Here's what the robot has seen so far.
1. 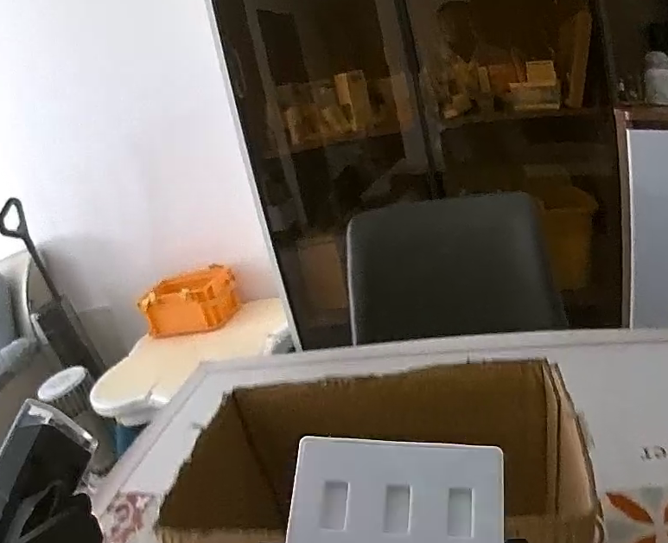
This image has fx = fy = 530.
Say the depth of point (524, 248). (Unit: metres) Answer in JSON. {"answer_m": 0.94}
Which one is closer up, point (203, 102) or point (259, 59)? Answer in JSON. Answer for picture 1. {"answer": "point (259, 59)"}
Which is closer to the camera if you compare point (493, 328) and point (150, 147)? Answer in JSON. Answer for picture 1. {"answer": "point (493, 328)"}
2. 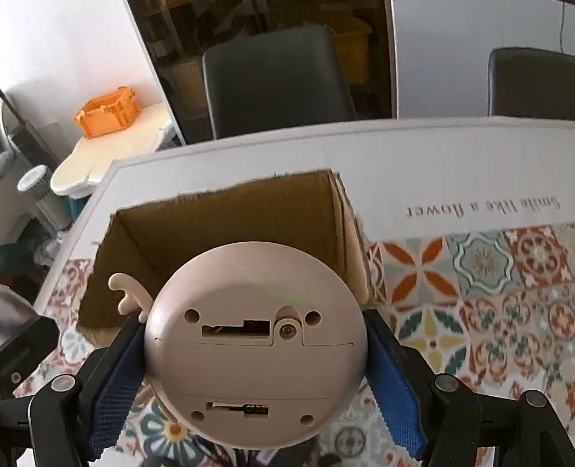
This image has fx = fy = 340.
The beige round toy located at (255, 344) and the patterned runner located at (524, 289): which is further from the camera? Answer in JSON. {"answer": "patterned runner"}
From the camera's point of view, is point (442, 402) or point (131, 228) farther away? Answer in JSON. {"answer": "point (131, 228)"}
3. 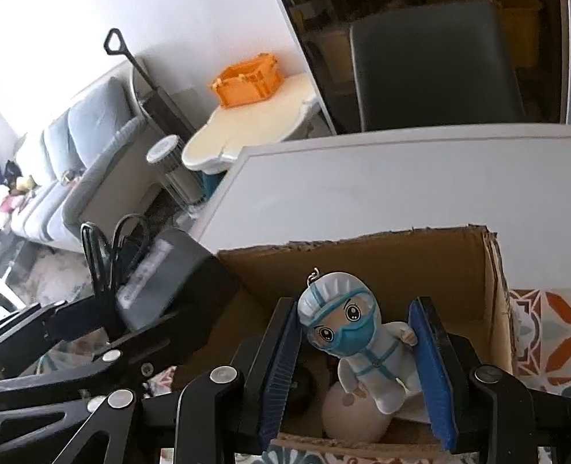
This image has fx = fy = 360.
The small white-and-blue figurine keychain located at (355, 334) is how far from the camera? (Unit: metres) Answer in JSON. {"answer_m": 0.10}
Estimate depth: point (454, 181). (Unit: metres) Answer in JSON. {"answer_m": 0.45}
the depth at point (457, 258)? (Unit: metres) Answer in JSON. {"answer_m": 0.24}
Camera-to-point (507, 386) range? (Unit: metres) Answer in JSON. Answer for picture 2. {"answer_m": 0.28}
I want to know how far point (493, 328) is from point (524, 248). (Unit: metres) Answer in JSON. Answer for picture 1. {"answer_m": 0.16}
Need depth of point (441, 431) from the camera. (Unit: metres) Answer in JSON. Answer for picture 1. {"answer_m": 0.35}
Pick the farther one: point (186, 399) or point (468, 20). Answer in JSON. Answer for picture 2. {"answer": "point (468, 20)"}
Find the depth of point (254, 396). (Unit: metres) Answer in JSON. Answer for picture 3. {"answer_m": 0.07}
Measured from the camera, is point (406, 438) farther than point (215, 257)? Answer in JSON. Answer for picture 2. {"answer": false}
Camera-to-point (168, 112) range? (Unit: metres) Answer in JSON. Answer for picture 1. {"answer_m": 1.69}
